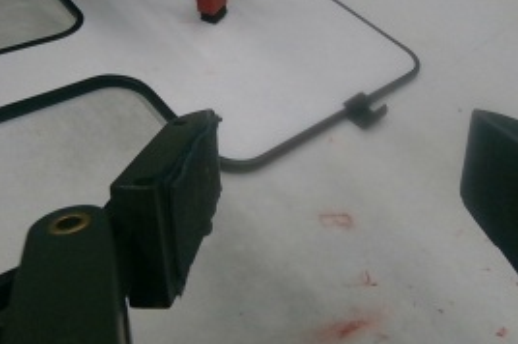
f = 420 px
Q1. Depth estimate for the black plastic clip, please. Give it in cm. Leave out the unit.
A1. 22.3

